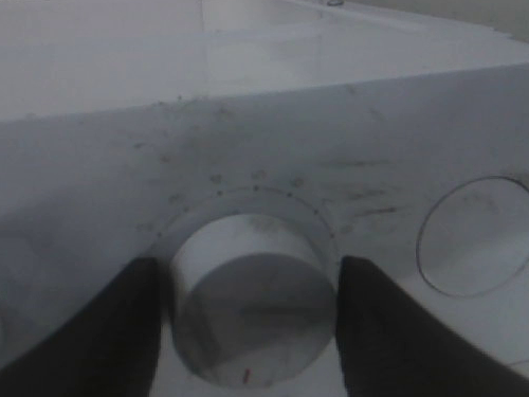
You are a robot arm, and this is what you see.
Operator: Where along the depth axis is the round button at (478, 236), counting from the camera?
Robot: 142 mm
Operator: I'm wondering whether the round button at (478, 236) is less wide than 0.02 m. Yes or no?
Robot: No
